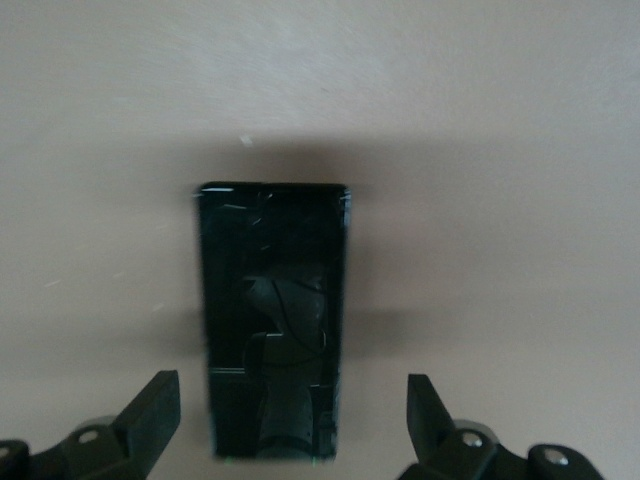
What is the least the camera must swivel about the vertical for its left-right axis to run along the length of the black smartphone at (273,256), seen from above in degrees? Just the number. 88
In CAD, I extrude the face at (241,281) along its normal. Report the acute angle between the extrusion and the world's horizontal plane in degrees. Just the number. 86
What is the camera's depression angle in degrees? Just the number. 73
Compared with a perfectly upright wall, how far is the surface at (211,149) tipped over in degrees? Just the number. 90
